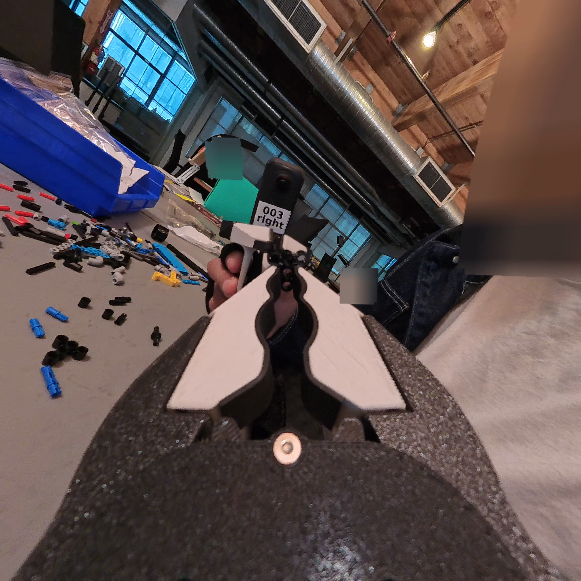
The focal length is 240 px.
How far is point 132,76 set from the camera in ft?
15.510

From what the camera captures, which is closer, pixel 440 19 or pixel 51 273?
pixel 51 273

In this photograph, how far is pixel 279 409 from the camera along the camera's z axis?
266 mm

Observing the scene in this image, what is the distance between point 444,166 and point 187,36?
16.527 ft

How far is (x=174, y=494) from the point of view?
0.147ft

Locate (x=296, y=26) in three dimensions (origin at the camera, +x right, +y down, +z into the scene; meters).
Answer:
(0.061, -2.894, 2.675)

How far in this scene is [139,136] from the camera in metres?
4.869

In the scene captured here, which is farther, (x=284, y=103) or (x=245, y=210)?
(x=284, y=103)

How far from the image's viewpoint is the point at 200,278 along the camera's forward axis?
0.461m

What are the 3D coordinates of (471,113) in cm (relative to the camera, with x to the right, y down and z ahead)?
(227.1, -223.3, 306.7)

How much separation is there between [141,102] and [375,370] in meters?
6.841

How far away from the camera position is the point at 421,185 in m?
3.590

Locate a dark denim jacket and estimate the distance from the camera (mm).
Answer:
[418, 289], 326 mm

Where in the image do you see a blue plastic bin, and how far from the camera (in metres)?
[72,157], 0.351 metres

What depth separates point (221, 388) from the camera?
0.068 metres

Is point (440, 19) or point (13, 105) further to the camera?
point (440, 19)

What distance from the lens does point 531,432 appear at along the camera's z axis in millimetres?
180

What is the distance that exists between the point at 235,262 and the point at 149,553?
0.178 meters

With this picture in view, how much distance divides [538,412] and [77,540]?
0.271m
